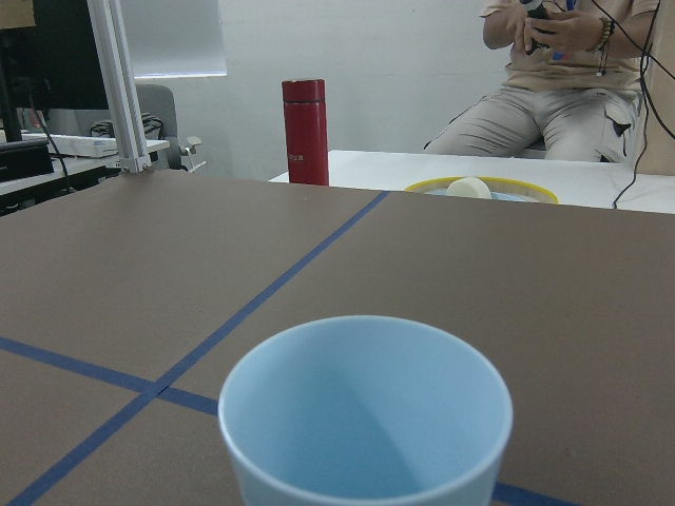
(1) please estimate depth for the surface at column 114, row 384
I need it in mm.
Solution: approx. 279 mm
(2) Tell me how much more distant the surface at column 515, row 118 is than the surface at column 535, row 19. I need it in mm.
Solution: approx. 290 mm
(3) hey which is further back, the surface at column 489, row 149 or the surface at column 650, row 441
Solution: the surface at column 489, row 149
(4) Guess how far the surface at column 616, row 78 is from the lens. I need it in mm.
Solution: approx. 1332 mm
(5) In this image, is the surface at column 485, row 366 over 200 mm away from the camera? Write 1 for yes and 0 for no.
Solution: 0
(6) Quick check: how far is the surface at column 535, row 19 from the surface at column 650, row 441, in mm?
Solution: approx. 1169 mm
